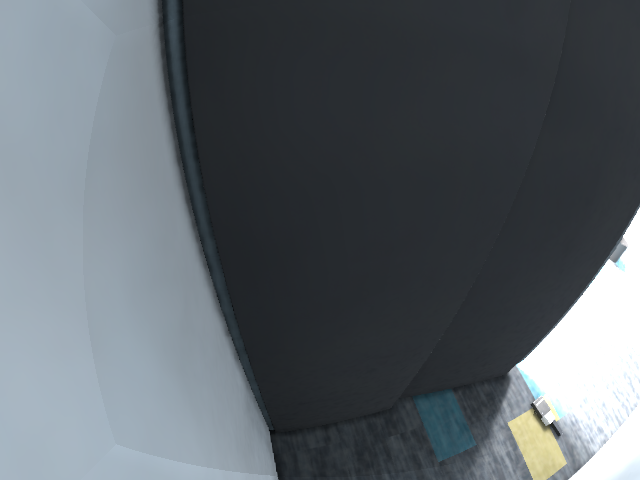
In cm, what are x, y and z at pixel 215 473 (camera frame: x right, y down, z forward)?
(-12.8, 28.5, 27.6)

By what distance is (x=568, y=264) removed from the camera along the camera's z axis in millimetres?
826

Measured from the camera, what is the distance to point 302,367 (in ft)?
2.63

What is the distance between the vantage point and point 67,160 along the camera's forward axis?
0.12 metres

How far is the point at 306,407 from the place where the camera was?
1.06 m

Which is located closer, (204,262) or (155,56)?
(155,56)

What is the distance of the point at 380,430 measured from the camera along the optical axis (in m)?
1.29

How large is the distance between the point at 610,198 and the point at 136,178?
3.817 feet

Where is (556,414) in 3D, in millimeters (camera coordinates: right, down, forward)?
(1447, 1068, 1226)

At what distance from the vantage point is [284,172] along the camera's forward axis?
1.341 ft

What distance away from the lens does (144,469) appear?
13.3cm

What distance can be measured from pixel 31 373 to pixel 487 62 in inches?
21.93

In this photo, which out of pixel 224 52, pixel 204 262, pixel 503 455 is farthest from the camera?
pixel 503 455

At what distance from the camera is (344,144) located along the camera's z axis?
0.40 metres

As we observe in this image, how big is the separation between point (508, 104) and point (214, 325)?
0.64 meters

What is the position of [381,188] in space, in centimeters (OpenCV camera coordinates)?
(9.7, -8.1, 46.3)

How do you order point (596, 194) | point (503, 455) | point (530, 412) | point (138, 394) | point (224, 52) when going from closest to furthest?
point (138, 394) < point (224, 52) < point (596, 194) < point (503, 455) < point (530, 412)

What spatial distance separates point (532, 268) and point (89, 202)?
106.3 cm

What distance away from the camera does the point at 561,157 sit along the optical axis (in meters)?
0.55

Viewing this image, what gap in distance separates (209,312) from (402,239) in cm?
36.9

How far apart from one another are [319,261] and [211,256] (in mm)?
189

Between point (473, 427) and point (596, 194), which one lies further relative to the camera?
point (473, 427)

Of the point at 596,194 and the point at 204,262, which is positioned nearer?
the point at 204,262
